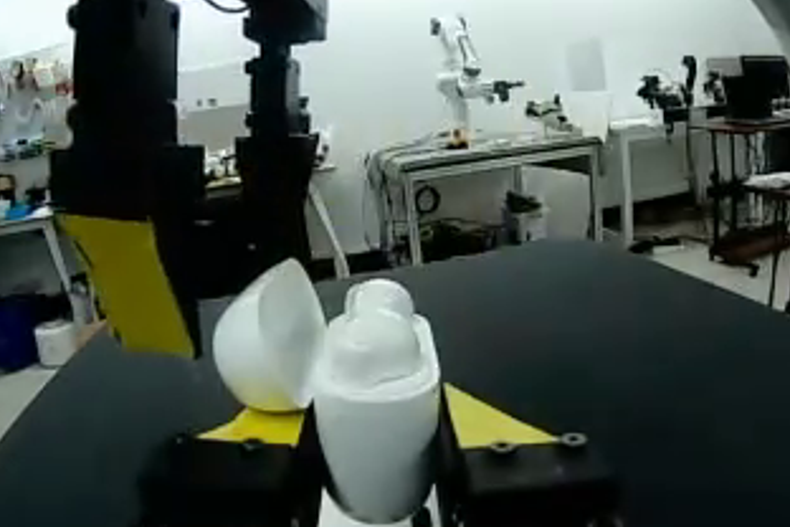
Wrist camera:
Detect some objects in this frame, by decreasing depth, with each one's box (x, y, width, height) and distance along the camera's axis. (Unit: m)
1. white workbench: [608, 117, 93, 131]; 2.740 m
2. white workbench: [377, 134, 228, 132]; 2.413 m

